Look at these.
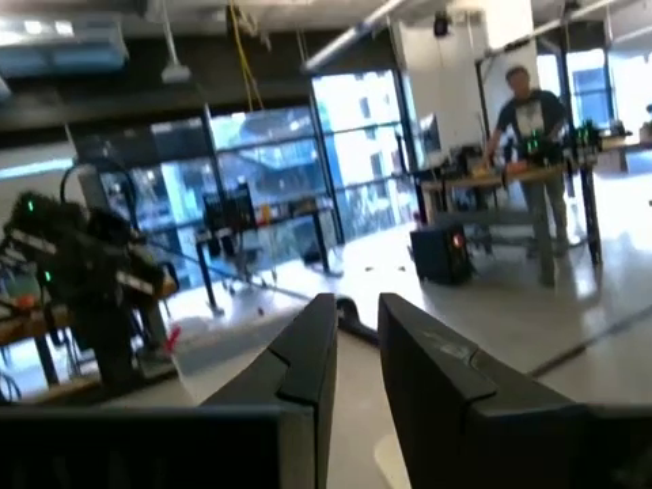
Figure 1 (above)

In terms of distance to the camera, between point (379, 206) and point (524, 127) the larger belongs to point (379, 206).
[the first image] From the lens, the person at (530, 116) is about 3.14 m away.
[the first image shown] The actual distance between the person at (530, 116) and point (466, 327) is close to 1.61 m.
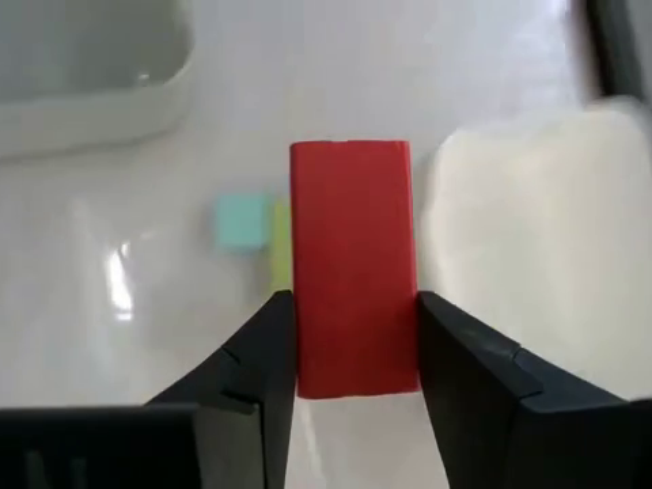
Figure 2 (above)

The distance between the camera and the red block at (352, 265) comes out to 0.10 m.
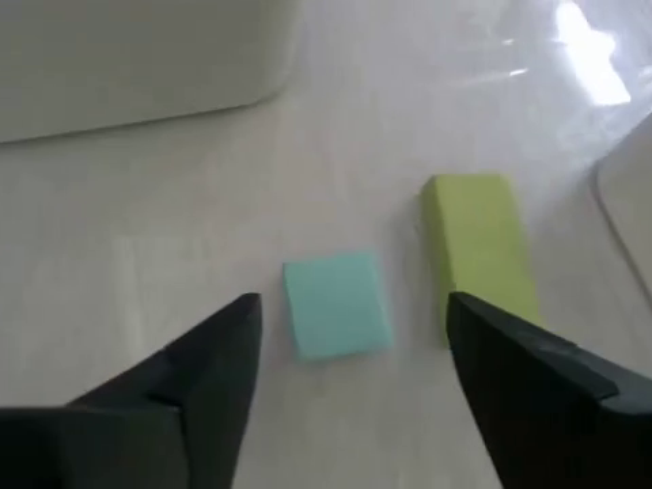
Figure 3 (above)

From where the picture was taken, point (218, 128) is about 0.17 m away.
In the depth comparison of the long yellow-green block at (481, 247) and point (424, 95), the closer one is the long yellow-green block at (481, 247).
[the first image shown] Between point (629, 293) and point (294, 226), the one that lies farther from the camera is point (294, 226).
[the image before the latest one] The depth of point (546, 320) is 0.30 m.
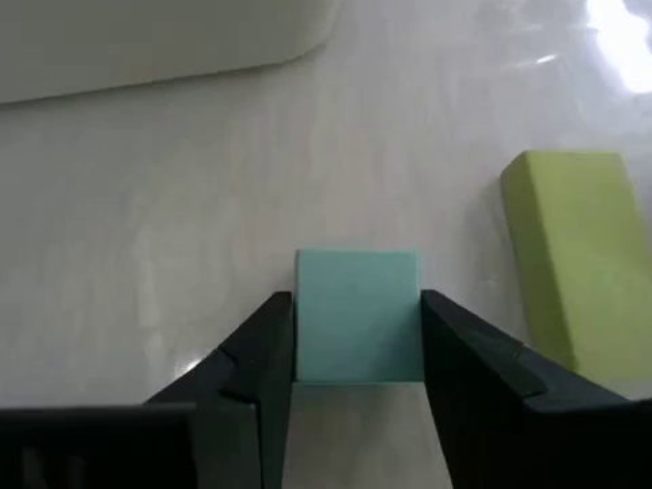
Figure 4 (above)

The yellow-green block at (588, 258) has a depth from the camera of 0.11 m.
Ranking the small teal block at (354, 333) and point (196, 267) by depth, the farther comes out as point (196, 267).
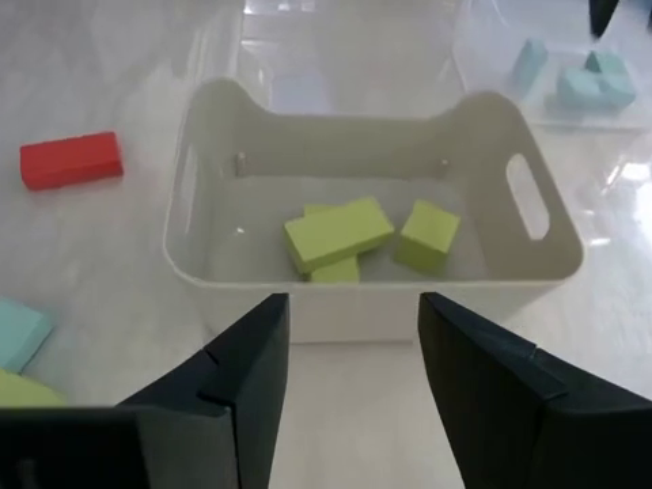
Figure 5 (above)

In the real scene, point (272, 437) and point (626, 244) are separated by 0.33 m, point to point.
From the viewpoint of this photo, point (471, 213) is 0.31 m away.
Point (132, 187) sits 0.30 m from the camera.
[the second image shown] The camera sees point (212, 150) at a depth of 0.27 m.
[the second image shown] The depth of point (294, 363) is 0.09 m.
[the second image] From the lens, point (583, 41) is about 0.35 m away.
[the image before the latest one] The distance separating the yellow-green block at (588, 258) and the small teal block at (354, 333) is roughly 0.07 m.
